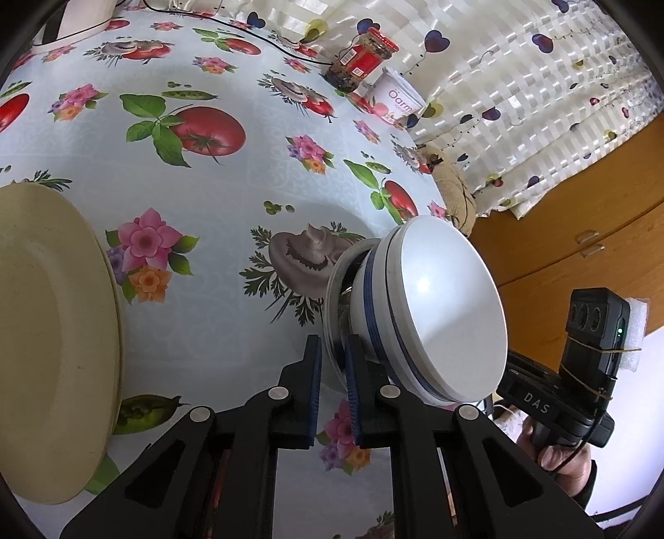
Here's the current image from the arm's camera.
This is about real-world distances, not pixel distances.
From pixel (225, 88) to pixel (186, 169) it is 13.2 centimetres.
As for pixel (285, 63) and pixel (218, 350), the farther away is pixel (285, 63).
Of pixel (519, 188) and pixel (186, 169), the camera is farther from pixel (519, 188).
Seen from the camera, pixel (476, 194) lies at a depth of 83.2 centimetres.
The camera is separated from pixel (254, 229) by 16.6 centimetres.
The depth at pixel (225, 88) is 19.6 centimetres.
